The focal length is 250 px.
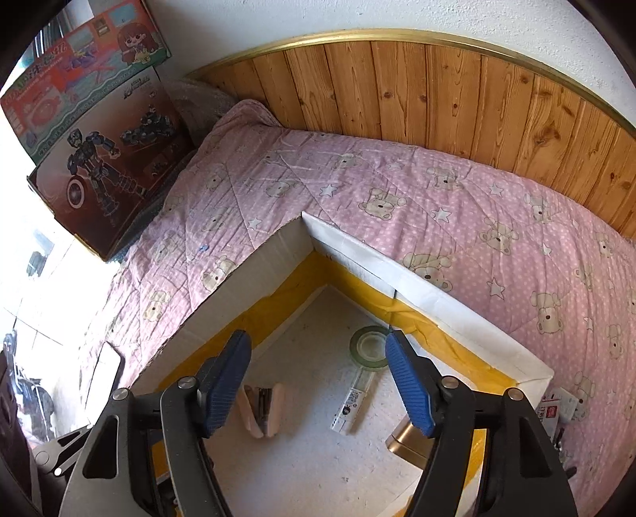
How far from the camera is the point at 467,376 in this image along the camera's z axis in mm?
175

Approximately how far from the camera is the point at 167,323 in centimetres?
30.8

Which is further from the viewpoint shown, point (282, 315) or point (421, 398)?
point (282, 315)

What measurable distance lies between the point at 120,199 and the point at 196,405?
25.42 inches

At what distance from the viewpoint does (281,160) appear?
452 mm

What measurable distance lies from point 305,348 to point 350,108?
438 millimetres

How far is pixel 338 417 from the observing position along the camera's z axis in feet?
0.654

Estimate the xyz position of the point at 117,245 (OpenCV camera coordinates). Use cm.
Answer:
(-51.0, -6.2, 46.9)

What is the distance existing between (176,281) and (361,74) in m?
0.477

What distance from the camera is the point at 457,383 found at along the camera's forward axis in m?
0.069

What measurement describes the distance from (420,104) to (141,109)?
656 millimetres

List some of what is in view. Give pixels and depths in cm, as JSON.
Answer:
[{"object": "gold box", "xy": [406, 444], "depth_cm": 14.6}, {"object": "white tube", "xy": [354, 398], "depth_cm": 20.7}, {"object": "green tape roll", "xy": [370, 348], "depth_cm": 22.9}, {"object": "wooden headboard", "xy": [437, 96], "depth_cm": 29.6}, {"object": "pink stapler", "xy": [262, 410], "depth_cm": 20.6}]

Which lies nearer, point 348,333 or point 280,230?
point 280,230

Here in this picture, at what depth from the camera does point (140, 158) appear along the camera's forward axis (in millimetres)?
473

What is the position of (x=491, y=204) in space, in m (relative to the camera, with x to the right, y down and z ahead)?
(0.266, -0.099, 0.297)

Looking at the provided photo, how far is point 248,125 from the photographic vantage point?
50.5 cm

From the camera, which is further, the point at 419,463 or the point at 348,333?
the point at 348,333

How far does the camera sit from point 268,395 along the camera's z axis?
8.42 inches
